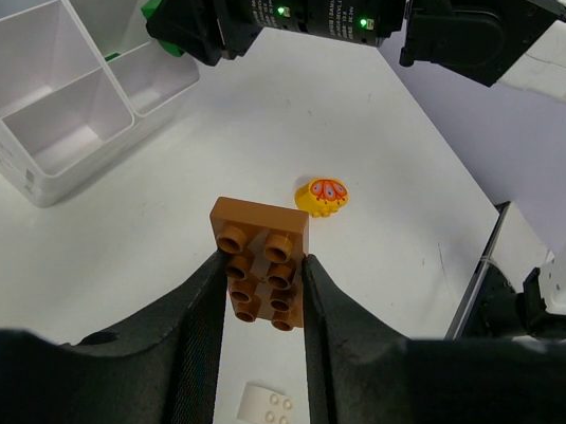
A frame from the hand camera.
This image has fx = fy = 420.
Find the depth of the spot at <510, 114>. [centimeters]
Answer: 73.8 cm
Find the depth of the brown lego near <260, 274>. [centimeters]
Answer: 12.1 cm
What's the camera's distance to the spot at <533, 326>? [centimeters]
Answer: 56.1 cm
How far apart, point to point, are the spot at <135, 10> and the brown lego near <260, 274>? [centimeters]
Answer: 39.0 cm
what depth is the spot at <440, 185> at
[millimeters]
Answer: 721 mm
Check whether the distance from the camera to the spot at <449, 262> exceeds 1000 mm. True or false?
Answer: false
